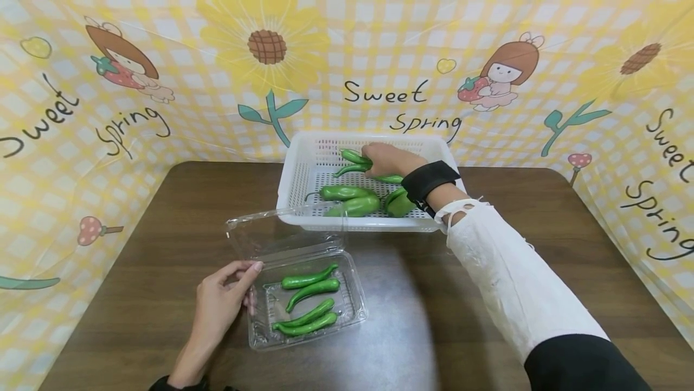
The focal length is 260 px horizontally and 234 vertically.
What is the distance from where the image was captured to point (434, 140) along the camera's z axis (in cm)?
61.3

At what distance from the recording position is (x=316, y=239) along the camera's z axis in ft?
1.78

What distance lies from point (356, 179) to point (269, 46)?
1.137 ft

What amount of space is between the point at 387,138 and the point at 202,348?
539mm

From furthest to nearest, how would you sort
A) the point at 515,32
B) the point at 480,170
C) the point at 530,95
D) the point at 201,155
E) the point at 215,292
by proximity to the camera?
the point at 480,170
the point at 201,155
the point at 530,95
the point at 515,32
the point at 215,292

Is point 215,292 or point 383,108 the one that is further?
point 383,108

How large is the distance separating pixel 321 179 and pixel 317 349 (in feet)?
1.26

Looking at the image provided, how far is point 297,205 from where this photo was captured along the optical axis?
0.52 metres

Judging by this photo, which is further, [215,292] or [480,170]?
[480,170]

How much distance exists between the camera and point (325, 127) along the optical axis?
0.59 metres

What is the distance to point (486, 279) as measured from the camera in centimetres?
30.5

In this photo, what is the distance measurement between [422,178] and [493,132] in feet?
1.05

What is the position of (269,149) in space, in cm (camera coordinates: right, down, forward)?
(-20.7, -12.0, 62.2)

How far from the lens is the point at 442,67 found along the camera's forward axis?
454mm

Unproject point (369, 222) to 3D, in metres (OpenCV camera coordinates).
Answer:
(0.020, 0.048, 0.430)

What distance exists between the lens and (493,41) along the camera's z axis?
42.5cm

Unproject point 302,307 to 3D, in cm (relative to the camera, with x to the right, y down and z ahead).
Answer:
(-9.6, 21.6, 46.0)

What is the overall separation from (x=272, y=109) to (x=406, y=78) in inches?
10.24

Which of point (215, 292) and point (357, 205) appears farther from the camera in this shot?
point (357, 205)

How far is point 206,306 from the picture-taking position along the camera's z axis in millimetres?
356

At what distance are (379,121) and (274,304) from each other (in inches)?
17.62

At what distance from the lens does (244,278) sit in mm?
401

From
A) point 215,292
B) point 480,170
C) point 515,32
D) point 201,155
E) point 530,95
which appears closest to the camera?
point 215,292
